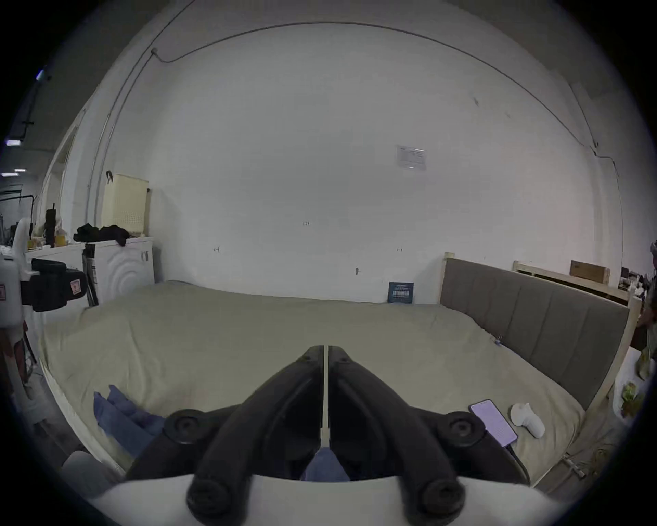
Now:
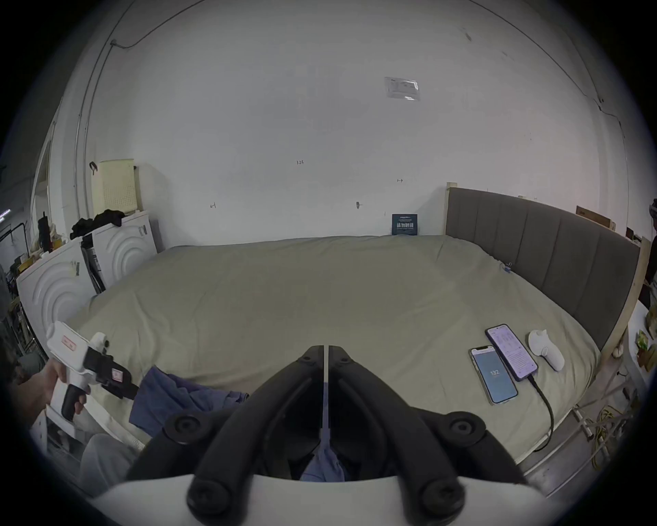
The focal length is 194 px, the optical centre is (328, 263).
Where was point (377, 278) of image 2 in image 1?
[369, 350]
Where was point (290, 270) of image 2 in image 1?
[285, 332]
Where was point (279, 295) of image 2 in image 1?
[272, 358]
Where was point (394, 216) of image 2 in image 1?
[391, 284]
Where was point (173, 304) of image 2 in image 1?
[167, 345]
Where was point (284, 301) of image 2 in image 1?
[277, 365]
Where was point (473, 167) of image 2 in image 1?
[471, 236]
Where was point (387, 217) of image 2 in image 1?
[384, 285]
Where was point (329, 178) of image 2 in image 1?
[332, 242]
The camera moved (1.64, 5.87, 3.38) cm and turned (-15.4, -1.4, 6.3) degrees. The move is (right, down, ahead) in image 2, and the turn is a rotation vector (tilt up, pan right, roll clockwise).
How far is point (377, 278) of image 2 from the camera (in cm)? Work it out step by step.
In image 1: (369, 350)
Lens distortion: too large to triangulate
Depth: about 63.2 cm
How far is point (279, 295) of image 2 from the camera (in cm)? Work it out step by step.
In image 1: (272, 358)
Lens distortion: too large to triangulate
Depth: about 56.5 cm
